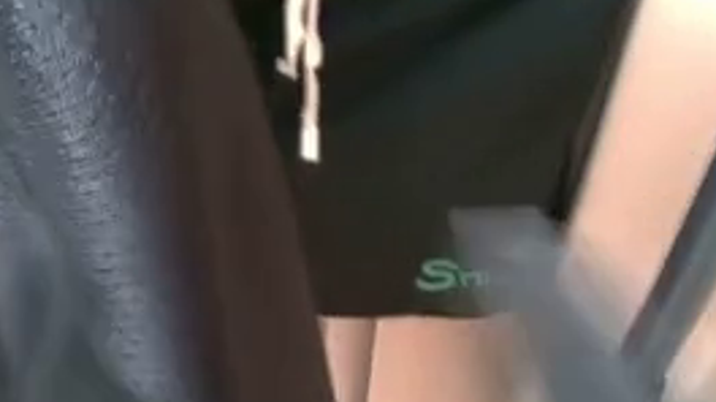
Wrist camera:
Query: Which of these two is further from the camera: point column 475, row 175, point column 329, row 28?
Result: Point column 475, row 175
Query: Let me know whether point column 627, row 104 is farther from the camera than 30 in.
Result: No
Query: Which is the more faraway one, point column 397, row 349 or point column 459, row 63?
Result: Point column 397, row 349
Query: Depth to point column 383, row 145, please.
Result: 21.2 in
Query: How far does point column 315, row 39 lie from the point of view of this shot?
Result: 18.9 in
Query: what's the real distance point column 329, row 28 to point column 315, row 39
Result: 0.4 in
